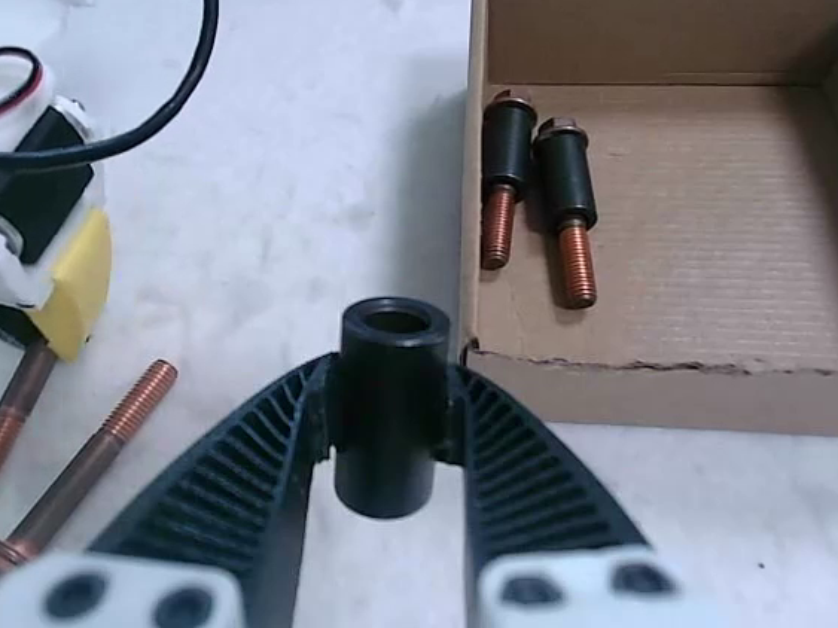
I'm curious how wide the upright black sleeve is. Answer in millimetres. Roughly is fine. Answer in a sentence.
A gripper closing on the upright black sleeve needs an opening of about 22 mm.
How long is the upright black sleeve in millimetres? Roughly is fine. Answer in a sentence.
A ruler laid along the upright black sleeve would read about 42 mm.
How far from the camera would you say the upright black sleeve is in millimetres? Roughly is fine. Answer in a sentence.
The upright black sleeve sits 120 mm from the camera.
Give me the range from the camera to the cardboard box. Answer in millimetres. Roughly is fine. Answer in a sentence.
The range from the camera to the cardboard box is 173 mm.
